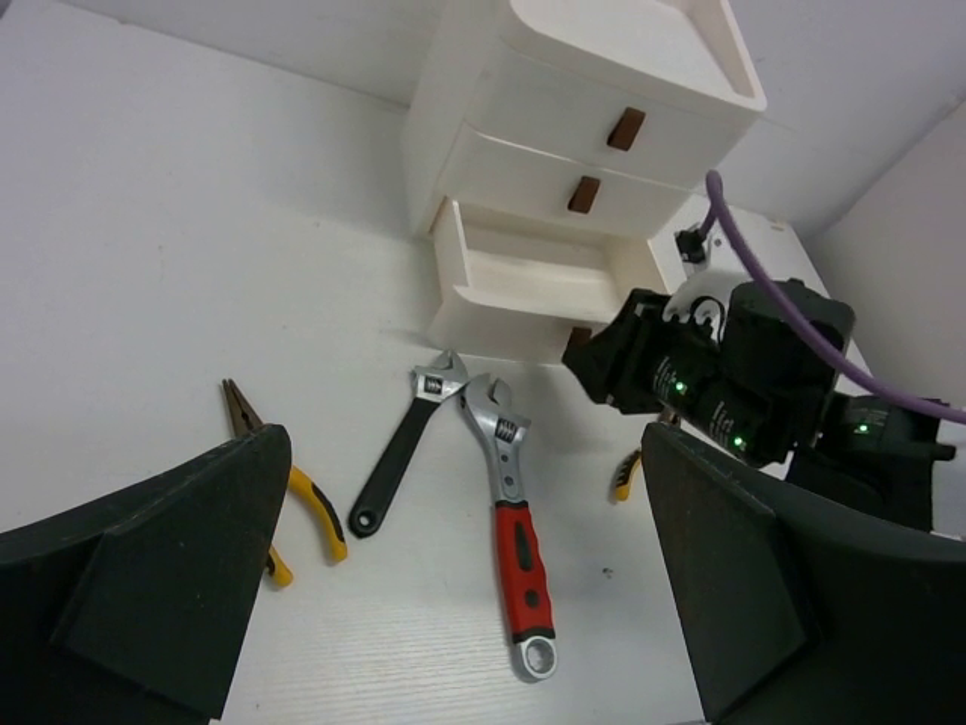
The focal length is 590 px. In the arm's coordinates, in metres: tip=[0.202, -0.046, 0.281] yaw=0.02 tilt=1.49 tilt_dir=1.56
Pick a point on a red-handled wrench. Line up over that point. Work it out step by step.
Red-handled wrench: at (501, 429)
Going straight down, the gripper lands at: (303, 639)
Error right in the image ≈ 0.137 m
Error up in the image ≈ 0.174 m
Image right, in the arm's axes = (cos(yaw), sin(yaw)) = (cos(0.02), sin(0.02)) = (1.000, 0.020)
Image up, in the arm's axes = (-sin(yaw), cos(yaw)) = (-0.020, 1.000)
Move = error right · image right + error up · image up = 0.137 · (1.000, 0.020) + 0.174 · (-0.020, 1.000) = (0.134, 0.177) m
Target = tip + move = (0.202, -0.046) + (0.134, 0.177) = (0.336, 0.131) m
Length of the move = √(0.134² + 0.177²) = 0.222 m
Lined up to begin with (within 0.02 m)? 0.222 ≥ 0.02, so no
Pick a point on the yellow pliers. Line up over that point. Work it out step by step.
Yellow pliers: at (243, 416)
Going straight down, the gripper lands at: (303, 639)
Error right in the image ≈ -0.068 m
Error up in the image ≈ 0.146 m
Image right, in the arm's axes = (cos(yaw), sin(yaw)) = (cos(0.02), sin(0.02)) = (1.000, 0.020)
Image up, in the arm's axes = (-sin(yaw), cos(yaw)) = (-0.020, 1.000)
Move = error right · image right + error up · image up = -0.068 · (1.000, 0.020) + 0.146 · (-0.020, 1.000) = (-0.071, 0.145) m
Target = tip + move = (0.202, -0.046) + (-0.071, 0.145) = (0.131, 0.099) m
Length of the move = √((-0.071)² + 0.145²) = 0.161 m
Lined up to begin with (within 0.02 m)? 0.161 ≥ 0.02, so no
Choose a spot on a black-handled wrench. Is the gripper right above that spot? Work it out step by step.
Black-handled wrench: at (438, 381)
Going straight down, the gripper lands at: (303, 639)
Error right in the image ≈ 0.079 m
Error up in the image ≈ 0.212 m
Image right, in the arm's axes = (cos(yaw), sin(yaw)) = (cos(0.02), sin(0.02)) = (1.000, 0.020)
Image up, in the arm's axes = (-sin(yaw), cos(yaw)) = (-0.020, 1.000)
Move = error right · image right + error up · image up = 0.079 · (1.000, 0.020) + 0.212 · (-0.020, 1.000) = (0.075, 0.214) m
Target = tip + move = (0.202, -0.046) + (0.075, 0.214) = (0.277, 0.168) m
Length of the move = √(0.075² + 0.214²) = 0.227 m
Lined up (within 0.02 m)? 0.227 ≥ 0.02, so no
